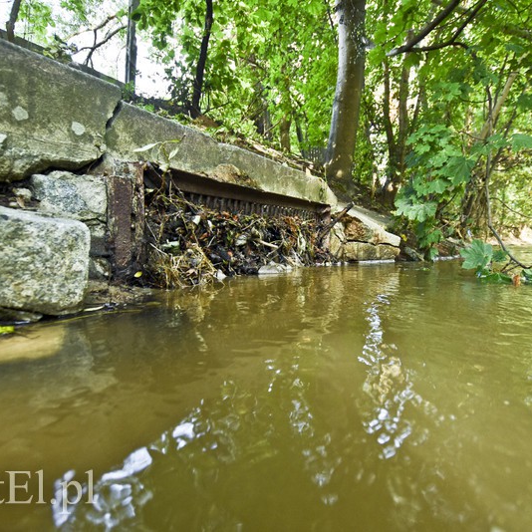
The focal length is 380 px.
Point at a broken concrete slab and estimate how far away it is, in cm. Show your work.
Location: (206, 155)
Opposite edges: (111, 126), (336, 199)
Span in the image = √((336 − 111)² + (199 − 126)²) = 237 px
Actual span ≈ 132.7 cm
Depth = focal length × actual span / span in the image = 380 × 132.7 / 237 = 212.8 cm
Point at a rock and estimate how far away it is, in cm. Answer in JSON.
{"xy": [18, 259], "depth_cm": 119.8}
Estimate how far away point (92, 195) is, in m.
1.58
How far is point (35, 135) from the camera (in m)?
1.45
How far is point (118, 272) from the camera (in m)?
1.66
